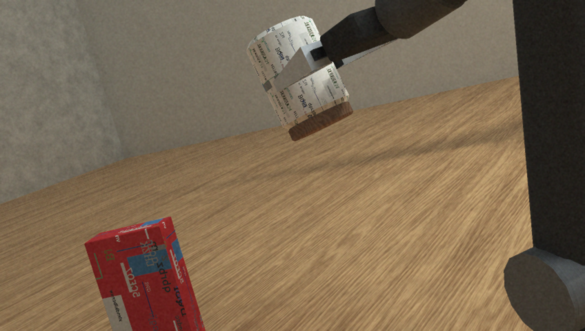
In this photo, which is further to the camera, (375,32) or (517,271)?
(375,32)

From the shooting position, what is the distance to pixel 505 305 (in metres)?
0.682

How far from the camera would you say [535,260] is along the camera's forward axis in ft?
1.476

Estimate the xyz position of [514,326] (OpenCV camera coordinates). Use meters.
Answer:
(0.212, 0.154, 0.632)

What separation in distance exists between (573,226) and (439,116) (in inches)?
69.02

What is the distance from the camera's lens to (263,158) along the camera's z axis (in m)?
2.293

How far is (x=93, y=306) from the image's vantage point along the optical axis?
1076 millimetres

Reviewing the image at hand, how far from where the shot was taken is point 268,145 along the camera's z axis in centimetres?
263.4

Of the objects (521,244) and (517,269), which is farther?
(521,244)

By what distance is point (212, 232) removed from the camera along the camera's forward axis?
137.3 cm

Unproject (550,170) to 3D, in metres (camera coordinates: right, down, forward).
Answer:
(0.168, 0.003, 0.429)

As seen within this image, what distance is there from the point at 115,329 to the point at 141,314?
0.108ft

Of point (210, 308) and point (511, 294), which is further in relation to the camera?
point (210, 308)

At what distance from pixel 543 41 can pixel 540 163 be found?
0.081 m

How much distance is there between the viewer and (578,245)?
43.9 cm

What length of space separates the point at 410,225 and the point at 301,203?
40.6 cm

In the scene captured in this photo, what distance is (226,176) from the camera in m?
2.120
